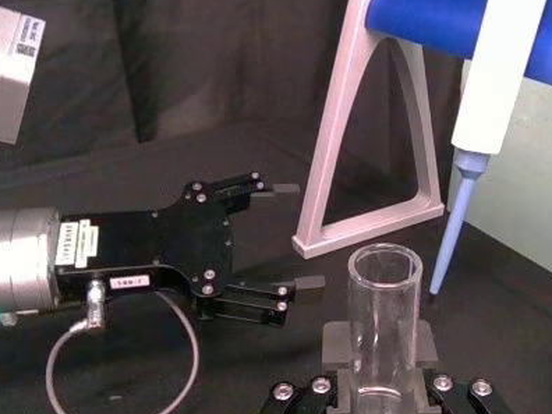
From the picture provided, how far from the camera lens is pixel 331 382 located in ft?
0.473

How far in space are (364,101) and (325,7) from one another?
0.532 ft

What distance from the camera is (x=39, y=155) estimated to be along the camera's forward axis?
27.98 inches

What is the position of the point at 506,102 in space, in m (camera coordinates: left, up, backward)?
(-0.128, 0.058, -0.289)

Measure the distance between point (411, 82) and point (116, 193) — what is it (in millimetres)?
353

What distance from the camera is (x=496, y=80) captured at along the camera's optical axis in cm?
28.3

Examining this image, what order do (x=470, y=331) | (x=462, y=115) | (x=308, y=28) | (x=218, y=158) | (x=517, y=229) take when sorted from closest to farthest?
(x=462, y=115)
(x=470, y=331)
(x=218, y=158)
(x=308, y=28)
(x=517, y=229)

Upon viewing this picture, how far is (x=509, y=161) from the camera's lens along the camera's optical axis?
0.835m

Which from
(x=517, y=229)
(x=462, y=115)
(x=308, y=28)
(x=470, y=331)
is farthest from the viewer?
(x=517, y=229)

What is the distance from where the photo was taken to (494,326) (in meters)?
0.419

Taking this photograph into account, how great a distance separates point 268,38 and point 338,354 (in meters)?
0.675

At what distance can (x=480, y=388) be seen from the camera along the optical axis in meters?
0.140

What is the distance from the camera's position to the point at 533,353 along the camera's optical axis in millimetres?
392

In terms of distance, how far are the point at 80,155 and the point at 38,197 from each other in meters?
0.108

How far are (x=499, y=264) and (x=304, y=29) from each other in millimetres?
447

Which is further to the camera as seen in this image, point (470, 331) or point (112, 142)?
point (112, 142)

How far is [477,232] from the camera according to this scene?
53.1 centimetres

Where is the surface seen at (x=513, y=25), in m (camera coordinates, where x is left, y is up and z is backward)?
(-0.125, 0.095, -0.270)

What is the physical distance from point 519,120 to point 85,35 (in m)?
0.613

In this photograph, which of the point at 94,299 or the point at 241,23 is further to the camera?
the point at 241,23

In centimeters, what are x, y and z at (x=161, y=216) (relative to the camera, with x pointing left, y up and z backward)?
(6.9, -0.5, -34.2)

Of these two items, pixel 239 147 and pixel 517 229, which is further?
pixel 517 229

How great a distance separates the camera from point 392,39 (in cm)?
45.0
